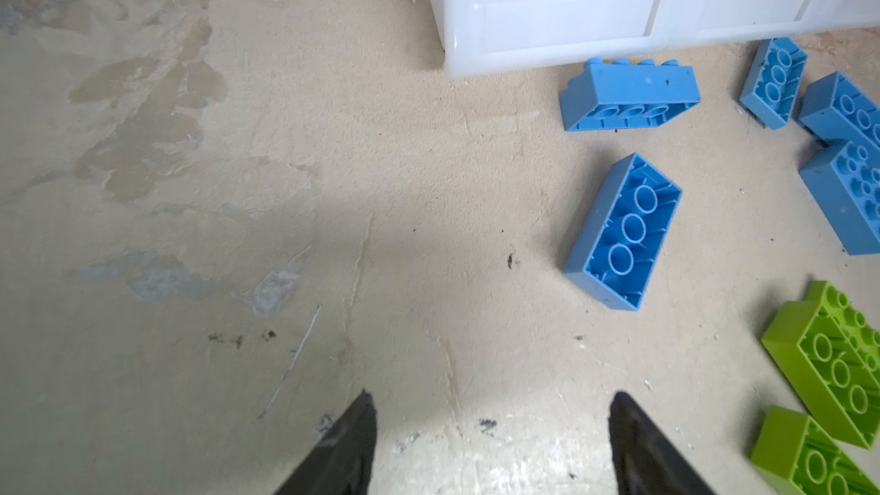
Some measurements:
From the viewpoint of someone standing in front of the camera but facing away from the lens, on which side, left or right, does the green brick located at [805, 341] sit relative to the blue brick located at [615, 253]?
Right.

If this photo is mirrored horizontally, which side of the lime green lego located at [798, 458] will the blue brick located at [615, 253] be on, right or left?
Right.

Printing this photo line by line beginning at the top, would the lime green lego located at [798, 458] start printing earlier than the blue brick located at [615, 253]?
No.

Does the lime green lego located at [798, 458] fall inside the left half of the frame?
No.

Ranking the objects by how close they appear to the image's bottom edge, closest first, does the lime green lego located at [798, 458] rank above the blue brick located at [615, 253]?
Yes.

